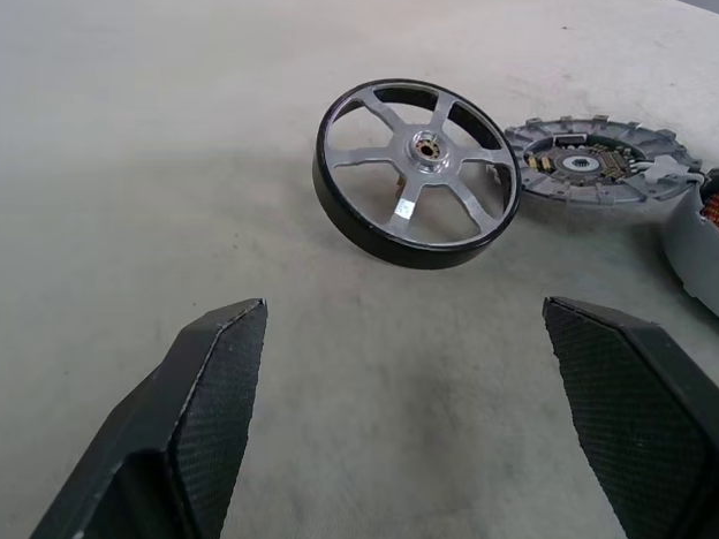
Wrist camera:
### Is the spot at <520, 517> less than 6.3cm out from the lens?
No.

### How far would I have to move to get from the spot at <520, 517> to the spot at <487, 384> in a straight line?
3.4cm.

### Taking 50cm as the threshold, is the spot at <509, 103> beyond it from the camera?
No.

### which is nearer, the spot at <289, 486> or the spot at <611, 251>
The spot at <289, 486>.

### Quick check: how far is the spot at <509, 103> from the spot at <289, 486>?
21.8cm.

